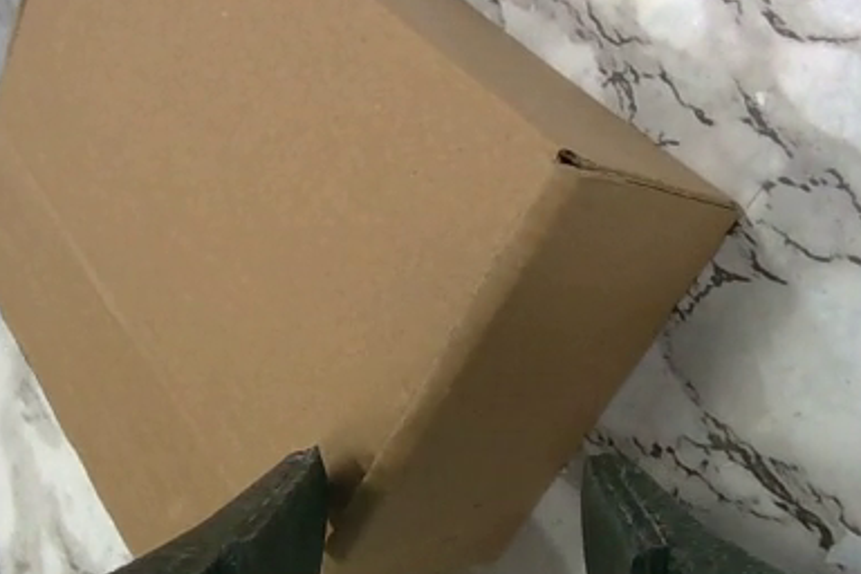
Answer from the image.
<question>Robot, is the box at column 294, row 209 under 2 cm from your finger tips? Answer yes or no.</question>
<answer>no</answer>
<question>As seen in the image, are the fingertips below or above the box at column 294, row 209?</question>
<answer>below</answer>
